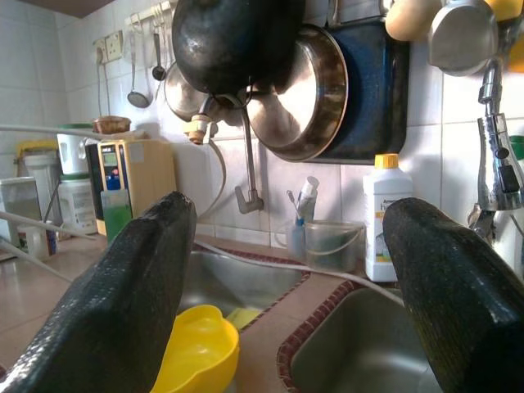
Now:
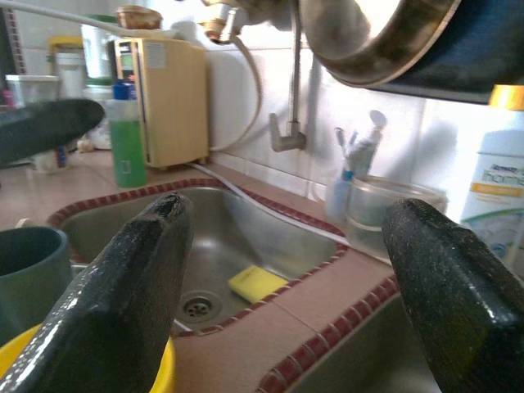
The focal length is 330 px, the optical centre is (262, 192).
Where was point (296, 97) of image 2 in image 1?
[252, 173]
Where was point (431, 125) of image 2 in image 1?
[346, 181]
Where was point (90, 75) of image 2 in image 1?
[64, 172]
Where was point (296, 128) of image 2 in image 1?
[255, 195]
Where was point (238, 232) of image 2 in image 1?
[220, 284]
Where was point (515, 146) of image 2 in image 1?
[392, 188]
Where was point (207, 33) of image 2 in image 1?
[191, 139]
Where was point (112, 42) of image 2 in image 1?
[93, 145]
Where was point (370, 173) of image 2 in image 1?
[314, 218]
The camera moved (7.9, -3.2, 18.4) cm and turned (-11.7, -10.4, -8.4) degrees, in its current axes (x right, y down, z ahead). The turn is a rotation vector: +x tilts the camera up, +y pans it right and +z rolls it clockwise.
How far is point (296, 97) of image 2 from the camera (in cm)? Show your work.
Match in image 1: (252, 173)
Lens distortion: small
Without the rotation = (252, 173) rotated by (11.7, 10.4, 8.4) degrees = (321, 106)
Shift in x = 321 - 296 = 25 px
Pixels from centre = 321 - 262 = 59 px
Depth = (focal length * move right - pixels from centre * move ahead) / shift = (330 * 7.9 - 59 * 18.4) / 25 = (2607 - 1085.6) / 25 = 1521.4 / 25 = 60.9 cm
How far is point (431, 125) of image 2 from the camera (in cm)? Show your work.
Match in image 1: (346, 181)
Lens distortion: small
Without the rotation = (346, 181) rotated by (11.7, 10.4, 8.4) degrees = (423, 128)
Shift in x = 423 - 431 = -8 px, too small to triangulate
Depth ~ 46.0 cm
